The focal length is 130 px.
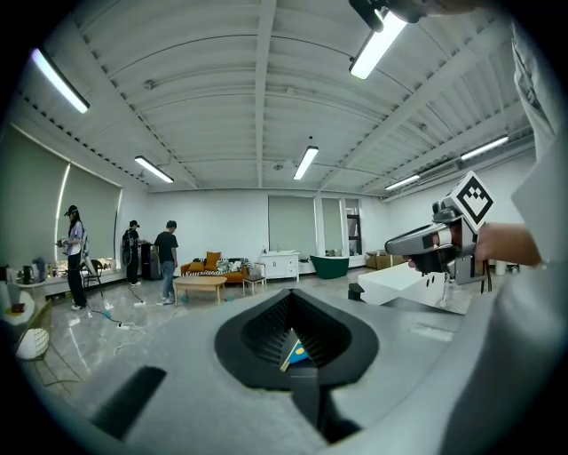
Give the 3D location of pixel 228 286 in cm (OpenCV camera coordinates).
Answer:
(-143.5, 149.5, 294.5)

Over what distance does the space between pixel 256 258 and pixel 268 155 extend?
272.9 centimetres

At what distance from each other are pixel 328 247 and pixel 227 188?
3751 millimetres

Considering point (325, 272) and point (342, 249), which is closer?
point (325, 272)

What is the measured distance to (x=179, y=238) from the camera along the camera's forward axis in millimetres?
3337

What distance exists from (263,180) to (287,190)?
33.94 inches

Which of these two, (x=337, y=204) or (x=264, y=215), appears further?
(x=337, y=204)

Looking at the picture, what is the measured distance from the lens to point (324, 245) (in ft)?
13.98

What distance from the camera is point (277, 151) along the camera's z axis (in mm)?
2522

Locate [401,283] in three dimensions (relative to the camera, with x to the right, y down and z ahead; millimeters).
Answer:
(1338, 679, 1220)

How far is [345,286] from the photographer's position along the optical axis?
9.219 ft

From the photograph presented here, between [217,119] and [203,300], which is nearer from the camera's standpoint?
[217,119]

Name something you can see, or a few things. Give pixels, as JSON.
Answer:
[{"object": "squeegee", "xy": [299, 356]}]

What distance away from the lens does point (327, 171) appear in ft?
11.24

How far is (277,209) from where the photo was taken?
4.17 metres

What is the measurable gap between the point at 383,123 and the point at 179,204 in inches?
209.22

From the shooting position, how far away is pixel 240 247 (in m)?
3.71

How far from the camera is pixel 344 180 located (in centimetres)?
397.0
